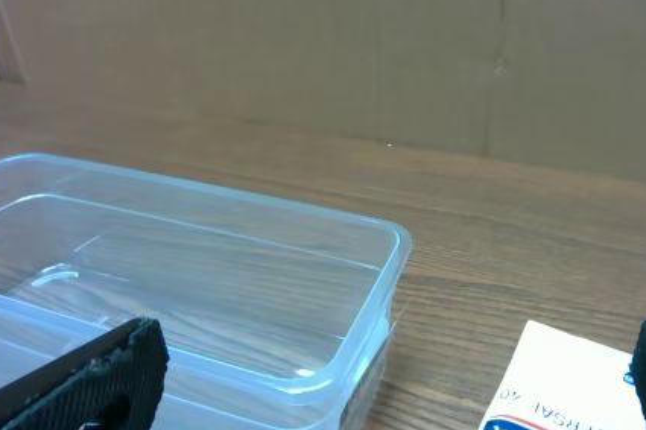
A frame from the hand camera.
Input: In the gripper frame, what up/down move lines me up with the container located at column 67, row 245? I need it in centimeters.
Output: 15.6 centimeters down
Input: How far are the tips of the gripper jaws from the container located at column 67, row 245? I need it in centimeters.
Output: approx. 41.1 centimeters
